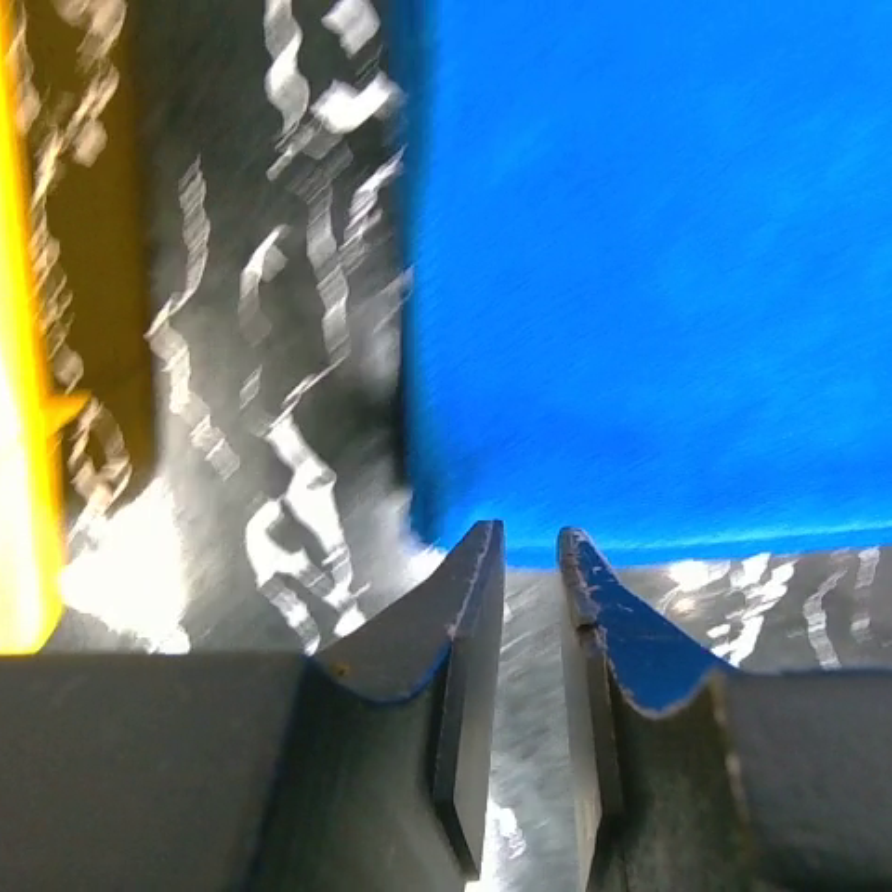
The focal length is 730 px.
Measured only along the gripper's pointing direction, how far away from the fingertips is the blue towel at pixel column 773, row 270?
124 millimetres
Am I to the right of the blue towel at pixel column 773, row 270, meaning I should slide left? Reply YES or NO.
NO
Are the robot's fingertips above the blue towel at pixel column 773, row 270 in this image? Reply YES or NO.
NO
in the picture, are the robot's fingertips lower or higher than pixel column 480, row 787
higher
